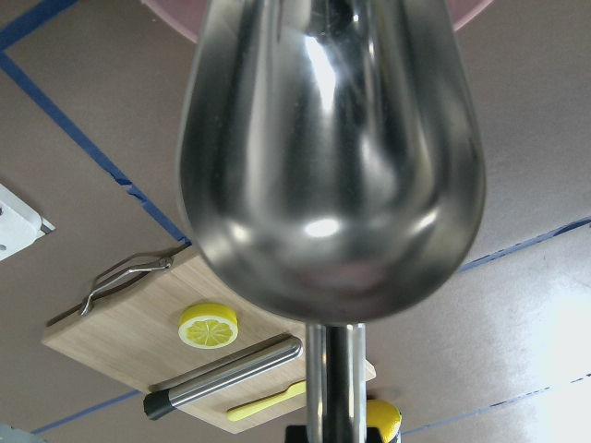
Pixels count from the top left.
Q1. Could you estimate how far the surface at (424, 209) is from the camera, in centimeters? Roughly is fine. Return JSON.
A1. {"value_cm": 10}

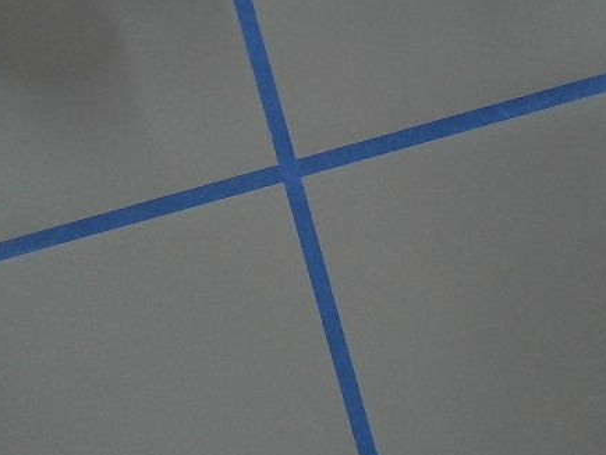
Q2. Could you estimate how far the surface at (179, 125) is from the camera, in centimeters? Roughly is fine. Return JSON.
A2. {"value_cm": 35}

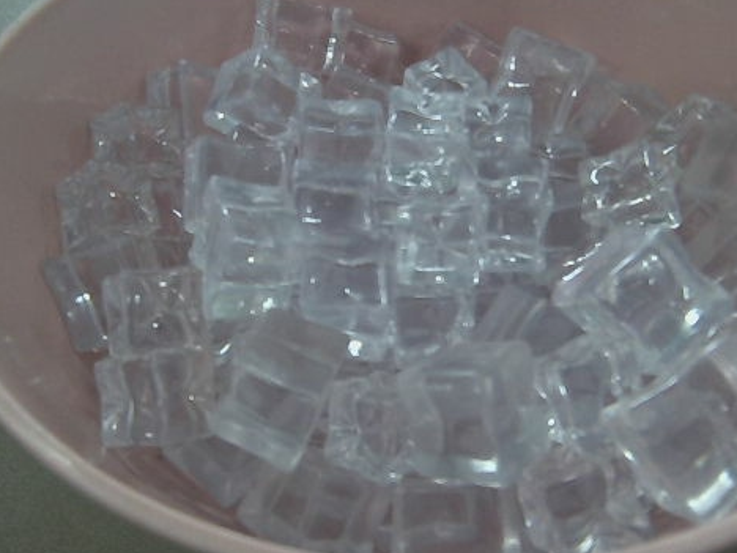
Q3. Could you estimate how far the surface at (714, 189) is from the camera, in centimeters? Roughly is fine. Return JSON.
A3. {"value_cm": 18}

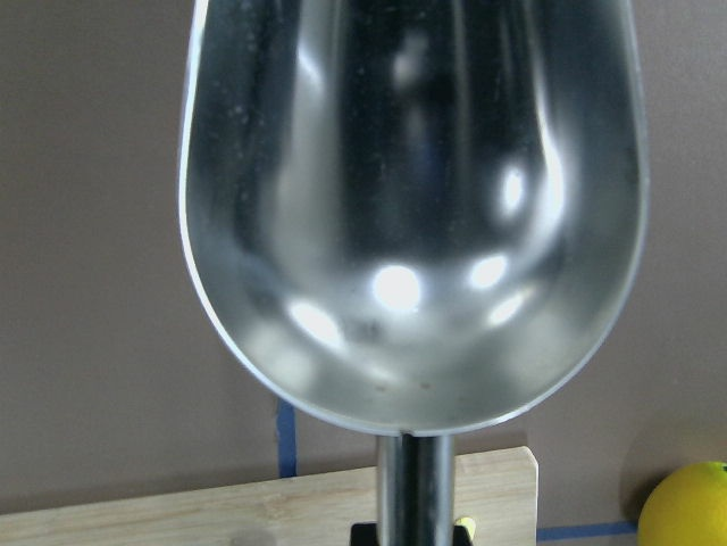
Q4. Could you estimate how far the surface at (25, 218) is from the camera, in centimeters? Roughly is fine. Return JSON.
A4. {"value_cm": 24}

